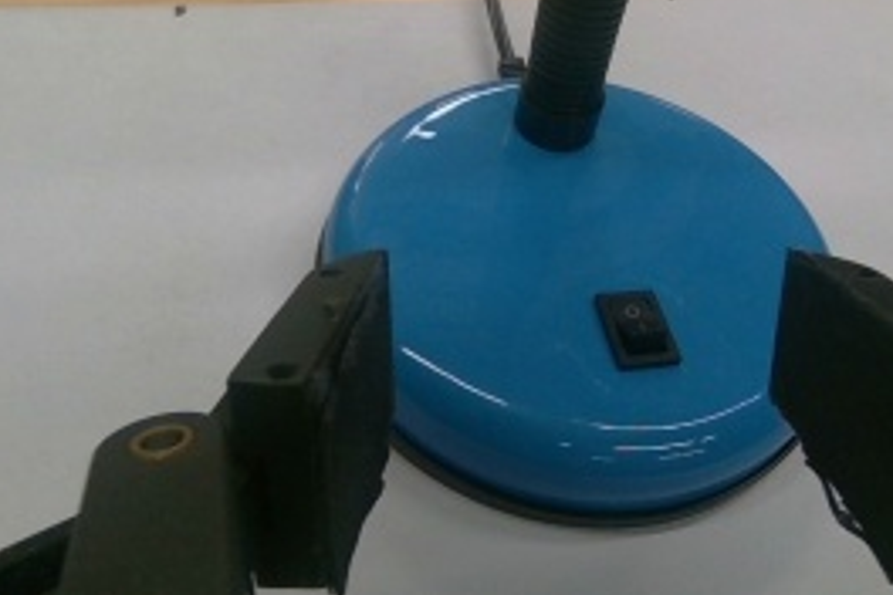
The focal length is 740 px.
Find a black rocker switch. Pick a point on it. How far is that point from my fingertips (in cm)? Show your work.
Where the fingertips would meet: at (576, 307), depth ~ 11.2 cm
Black rocker switch: at (640, 329), depth ~ 16.7 cm
Forward = object depth - fingertip depth = 16.7 - 11.2 = 5.5 cm
Right of the fingertips ~ 2.0 cm
Down from the fingertips ~ 0.6 cm
Distance = sqrt(forward**2 + right**2 + down**2) = sqrt(5.5**2 + 2.0**2 + 0.6**2) = 5.9 cm
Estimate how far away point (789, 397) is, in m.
0.106
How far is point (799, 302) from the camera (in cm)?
10.3
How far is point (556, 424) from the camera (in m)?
0.156
